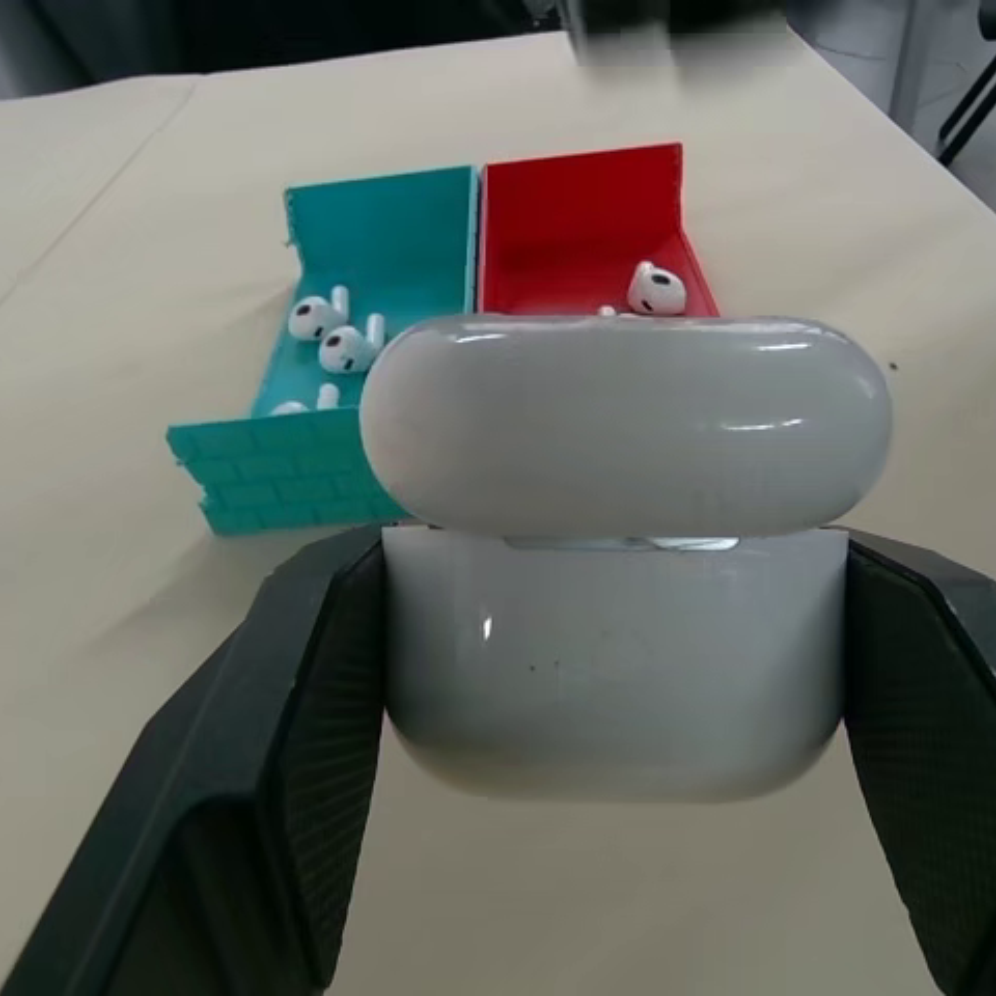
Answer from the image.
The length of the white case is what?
4.7 centimeters end to end.

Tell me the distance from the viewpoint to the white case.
Depth: 8.4 centimeters.

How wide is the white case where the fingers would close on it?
It measures about 2.5 centimeters.

